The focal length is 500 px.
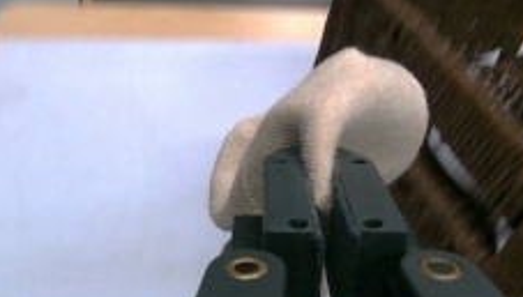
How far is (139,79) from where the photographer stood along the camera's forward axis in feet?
1.203

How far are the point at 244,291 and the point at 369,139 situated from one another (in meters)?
0.077

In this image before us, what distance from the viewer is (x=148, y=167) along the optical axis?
30.3 centimetres

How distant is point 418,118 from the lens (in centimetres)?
14.0

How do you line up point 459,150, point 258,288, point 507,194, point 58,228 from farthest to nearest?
1. point 58,228
2. point 459,150
3. point 507,194
4. point 258,288

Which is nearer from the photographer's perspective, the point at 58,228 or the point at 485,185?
the point at 485,185

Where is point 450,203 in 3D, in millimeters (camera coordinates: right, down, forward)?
(80, 23, 210)

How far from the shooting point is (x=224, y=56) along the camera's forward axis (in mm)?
407

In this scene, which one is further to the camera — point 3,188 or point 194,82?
point 194,82

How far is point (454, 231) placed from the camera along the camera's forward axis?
0.201m

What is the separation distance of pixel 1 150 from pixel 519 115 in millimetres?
366

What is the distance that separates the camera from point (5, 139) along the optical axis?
0.988 ft

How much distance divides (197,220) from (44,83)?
0.157m

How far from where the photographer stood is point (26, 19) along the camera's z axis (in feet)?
1.384

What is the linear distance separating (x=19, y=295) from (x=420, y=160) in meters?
0.195

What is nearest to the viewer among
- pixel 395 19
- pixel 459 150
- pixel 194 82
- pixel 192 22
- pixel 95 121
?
pixel 459 150

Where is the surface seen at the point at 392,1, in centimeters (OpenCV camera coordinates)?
(6.0, -6.8, 23.1)

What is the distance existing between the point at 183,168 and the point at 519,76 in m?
0.244

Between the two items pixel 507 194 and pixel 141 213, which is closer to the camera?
pixel 507 194

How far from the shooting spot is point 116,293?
0.781 feet

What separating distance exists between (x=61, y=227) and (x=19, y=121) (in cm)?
9.3

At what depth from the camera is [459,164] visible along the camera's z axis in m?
0.191

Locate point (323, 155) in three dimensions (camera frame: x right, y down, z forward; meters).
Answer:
(0.013, 0.001, 0.103)
